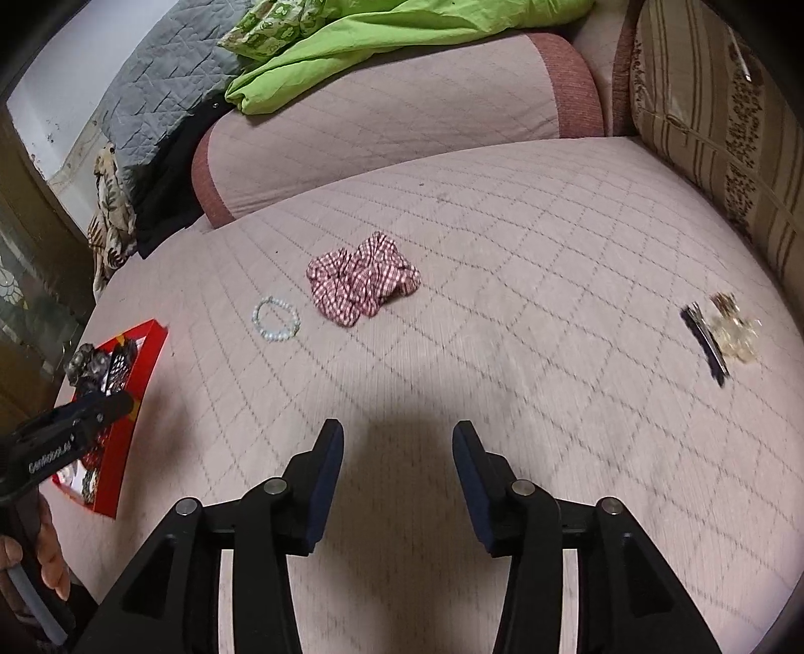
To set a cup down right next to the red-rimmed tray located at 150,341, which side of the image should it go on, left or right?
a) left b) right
a
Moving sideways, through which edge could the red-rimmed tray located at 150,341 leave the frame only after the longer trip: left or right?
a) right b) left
a
